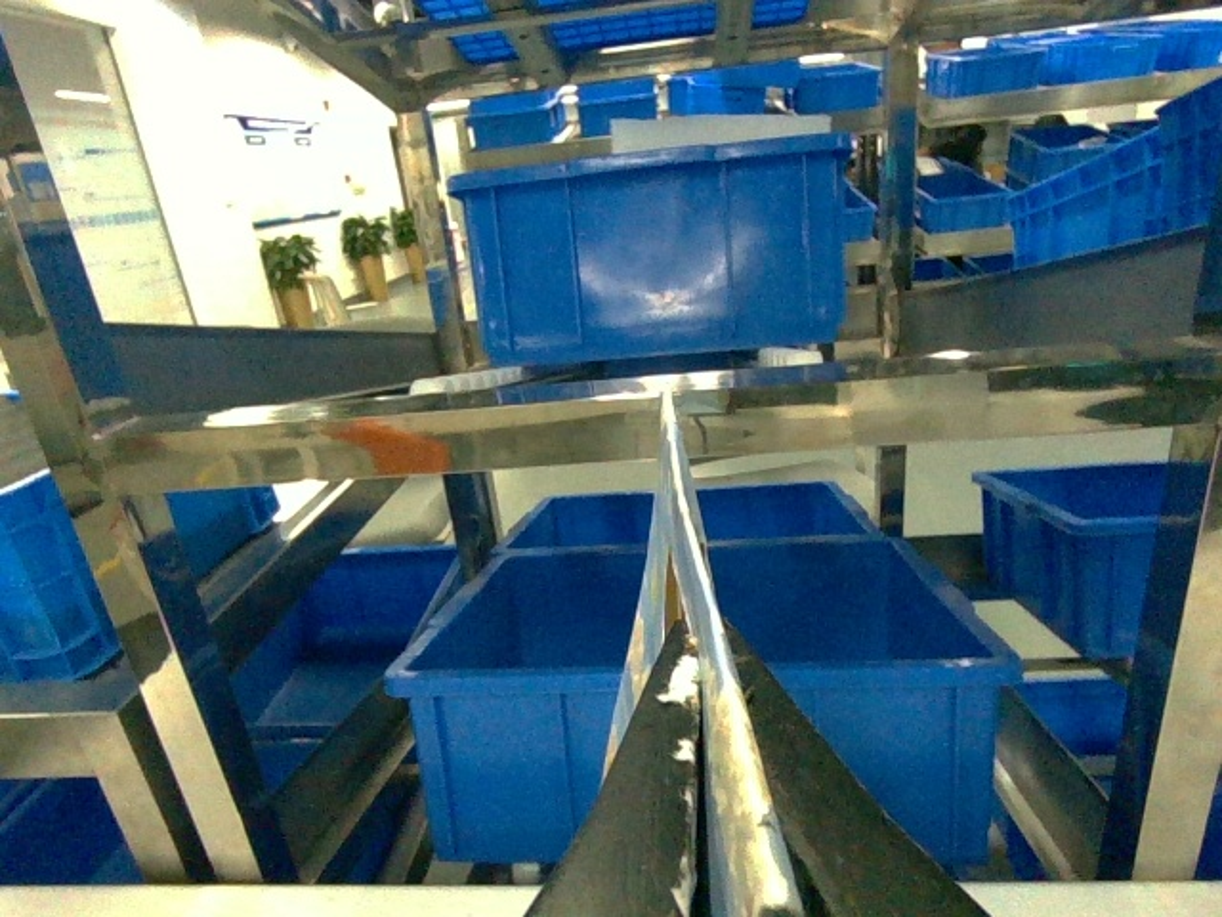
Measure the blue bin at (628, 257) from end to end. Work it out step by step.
Actual span ~ 32.4 cm
Edges: (476, 272), (843, 236)
Apparent span = sqrt((843 - 476)**2 + (272 - 236)**2) = 369 px
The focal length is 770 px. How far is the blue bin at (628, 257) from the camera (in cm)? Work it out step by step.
Depth = focal length * actual span / apparent span = 770 * 32.4 / 369 = 67.6 cm
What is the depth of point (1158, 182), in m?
0.671
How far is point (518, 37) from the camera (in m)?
0.836
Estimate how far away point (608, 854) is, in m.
0.062
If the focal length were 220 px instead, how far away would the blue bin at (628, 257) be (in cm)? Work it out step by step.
Depth = focal length * actual span / apparent span = 220 * 32.4 / 369 = 19.3 cm
